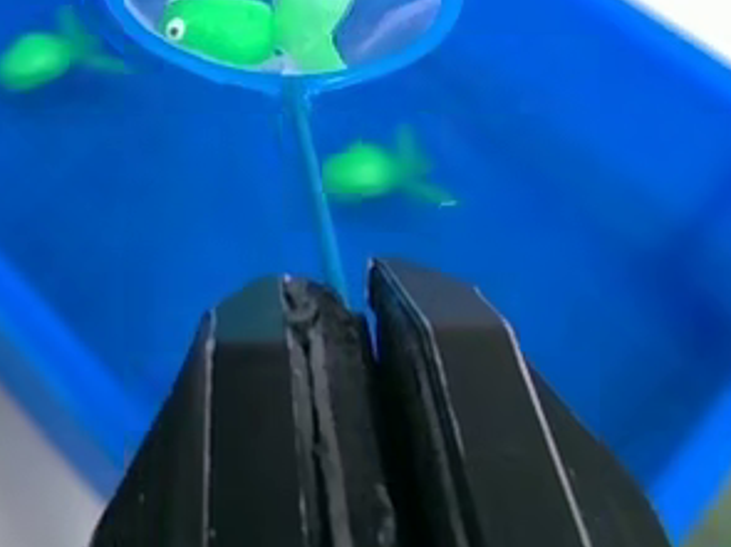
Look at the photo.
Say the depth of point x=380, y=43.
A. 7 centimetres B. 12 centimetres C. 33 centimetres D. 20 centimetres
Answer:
D
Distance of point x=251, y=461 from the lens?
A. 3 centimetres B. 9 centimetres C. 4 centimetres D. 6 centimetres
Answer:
D
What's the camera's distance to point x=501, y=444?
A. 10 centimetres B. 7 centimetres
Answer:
B
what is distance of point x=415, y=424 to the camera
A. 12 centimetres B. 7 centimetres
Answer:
B
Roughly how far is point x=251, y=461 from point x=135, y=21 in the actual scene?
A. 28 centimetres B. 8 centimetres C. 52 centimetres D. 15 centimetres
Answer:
D
